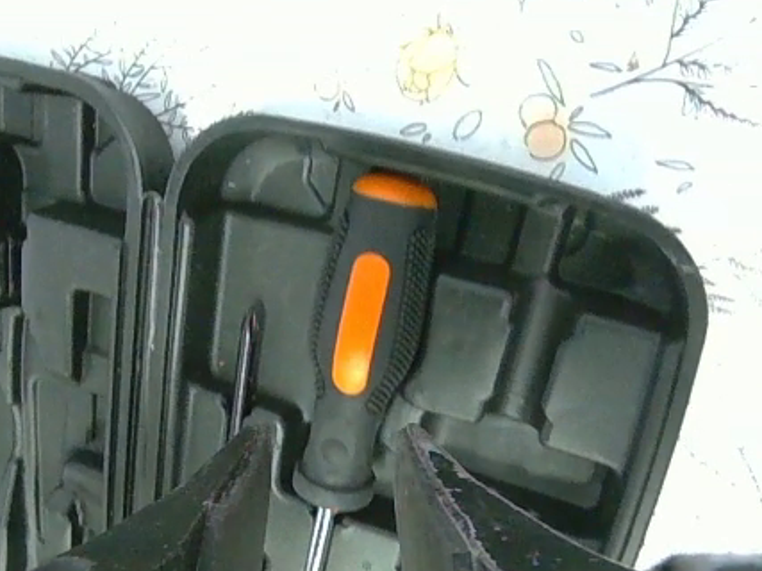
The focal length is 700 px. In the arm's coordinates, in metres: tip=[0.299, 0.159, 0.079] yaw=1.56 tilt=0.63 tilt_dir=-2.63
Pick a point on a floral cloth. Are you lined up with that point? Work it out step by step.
Floral cloth: pixel (695, 68)
Spot straight below the gripper: (389, 371)
Gap right in the picture ≈ 0.067 m
Gap up in the picture ≈ 0.077 m
Picture right, in the arm's axes = (cos(yaw), sin(yaw)) = (cos(1.56), sin(1.56)) = (0.011, 1.000)
Picture up, in the arm's axes = (-sin(yaw), cos(yaw)) = (-1.000, 0.011)
Move = gap right · picture right + gap up · picture up = 0.067 · (0.011, 1.000) + 0.077 · (-1.000, 0.011) = (-0.076, 0.068) m
New position = tip + move = (0.299, 0.159) + (-0.076, 0.068) = (0.223, 0.227) m
Distance to move = √((-0.076)² + 0.068²) = 0.102 m
Lined up (within 0.02 m)? 0.102 ≥ 0.02, so no
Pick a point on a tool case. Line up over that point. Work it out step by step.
Tool case: pixel (29, 289)
Spot straight below the gripper: (389, 371)
Gap right in the picture ≈ -0.123 m
Gap up in the picture ≈ 0.012 m
Picture right, in the arm's axes = (cos(yaw), sin(yaw)) = (cos(1.56), sin(1.56)) = (0.011, 1.000)
Picture up, in the arm's axes = (-sin(yaw), cos(yaw)) = (-1.000, 0.011)
Move = gap right · picture right + gap up · picture up = -0.123 · (0.011, 1.000) + 0.012 · (-1.000, 0.011) = (-0.013, -0.123) m
New position = tip + move = (0.299, 0.159) + (-0.013, -0.123) = (0.286, 0.036) m
Distance to move = √((-0.013)² + (-0.123)²) = 0.124 m
Lined up before moving (within 0.02 m)? 0.124 ≥ 0.02, so no
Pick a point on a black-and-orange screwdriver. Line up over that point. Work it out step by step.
Black-and-orange screwdriver: pixel (377, 273)
Spot straight below the gripper: (389, 371)
Gap right in the picture ≈ -0.003 m
Gap up in the picture ≈ 0.027 m
Picture right, in the arm's axes = (cos(yaw), sin(yaw)) = (cos(1.56), sin(1.56)) = (0.011, 1.000)
Picture up, in the arm's axes = (-sin(yaw), cos(yaw)) = (-1.000, 0.011)
Move = gap right · picture right + gap up · picture up = -0.003 · (0.011, 1.000) + 0.027 · (-1.000, 0.011) = (-0.027, -0.003) m
New position = tip + move = (0.299, 0.159) + (-0.027, -0.003) = (0.272, 0.156) m
Distance to move = √((-0.027)² + (-0.003)²) = 0.027 m
Lined up before moving (within 0.02 m)? 0.027 ≥ 0.02, so no
